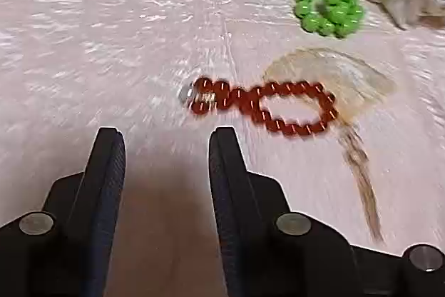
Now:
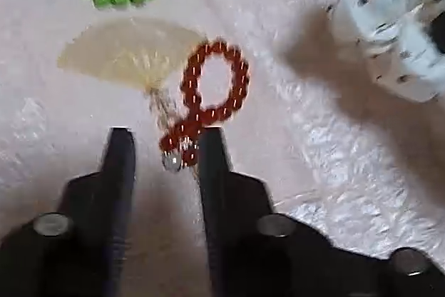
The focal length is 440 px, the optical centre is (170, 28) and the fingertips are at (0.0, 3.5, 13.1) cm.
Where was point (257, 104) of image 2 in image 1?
[425, 159]
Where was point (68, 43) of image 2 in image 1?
[274, 59]
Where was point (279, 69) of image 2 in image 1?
out of view
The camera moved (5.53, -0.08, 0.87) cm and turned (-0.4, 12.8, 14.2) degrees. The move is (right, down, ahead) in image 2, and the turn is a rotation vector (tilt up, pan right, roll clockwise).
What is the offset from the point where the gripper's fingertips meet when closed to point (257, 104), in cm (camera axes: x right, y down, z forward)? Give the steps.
Same point in image 1: (425, 159)
Lens distortion: too large to triangulate
Estimated depth ≈ 21.0 cm
Right of the camera = (x − centre x) × depth ÷ focal length = (257 − 170) × 21.0 ÷ 440 = 4.2 cm
Down from the camera = (y − centre y) × depth ÷ focal length = (104 − 28) × 21.0 ÷ 440 = 3.6 cm
From the fingertips = (right, down, depth) − fingertips = (4.2, 3.6, 21.0) − (0.0, 3.5, 13.1) = (4.2, 0.1, 7.9) cm
Would the fingertips close on that exact spot? no
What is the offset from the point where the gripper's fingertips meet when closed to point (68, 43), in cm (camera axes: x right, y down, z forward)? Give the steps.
Same point in image 1: (274, 59)
Lens distortion: small
With the camera's turn undone = (274, 59) rotated by (0.4, -12.8, -14.2) degrees = (179, 41)
Disparity in x = 179 − 68 = 111 px
Pixels from centre = 179 − 170 = 9 px
Depth = (focal length × move right − pixels from centre × move ahead) ÷ disparity = (440 × 5.53 − 9 × 0.87) ÷ 111 = (2433.2 − 7.83) ÷ 111 = 2425.37 ÷ 111 = 21.9 cm
Right of the camera ≈ -5.2 cm
Down from the camera ≈ 0.8 cm
From the fingertips = (right, down, depth) − fingertips = (-5.2, 0.8, 21.9) − (0.0, 3.5, 13.1) = (-5.2, -2.7, 8.8) cm
Would the fingertips close on that exact spot? no
